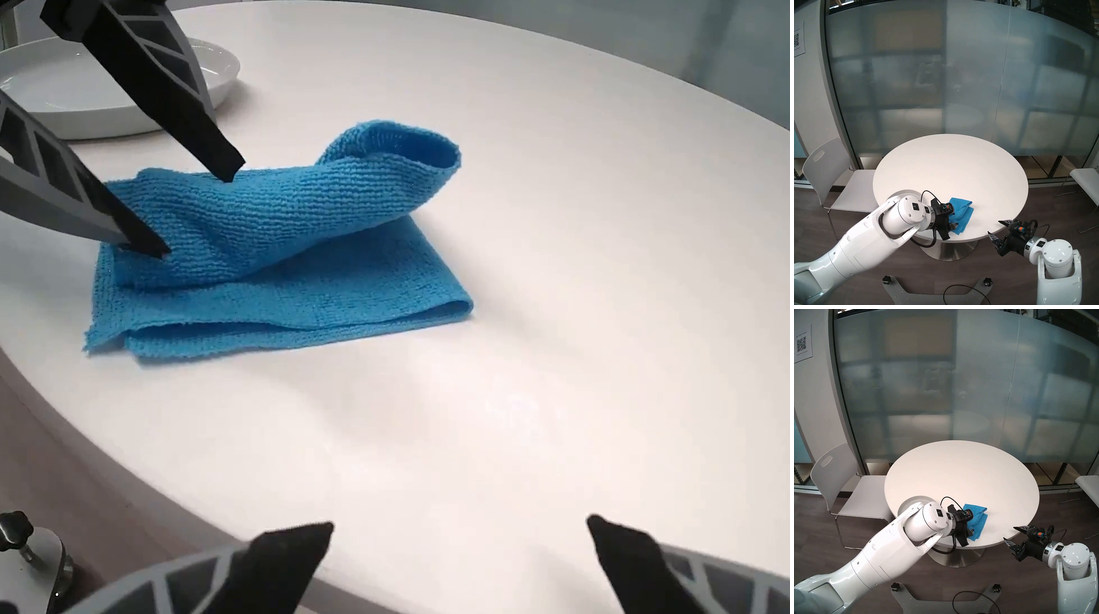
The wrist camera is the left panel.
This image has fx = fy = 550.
From the lens, the loose ridge near x=372, y=168 is about 20.6 cm away.
Weighing the surface at x=736, y=465 against the surface at x=459, y=553 for camera distance, the nearer is the surface at x=459, y=553.
In camera coordinates, the surface at x=279, y=549 has a depth of 10.0 cm.
In terms of distance to the camera, between the surface at x=282, y=11 and the surface at x=652, y=436 the larger belongs to the surface at x=282, y=11.
The surface at x=93, y=546 is at a depth of 86.3 cm.
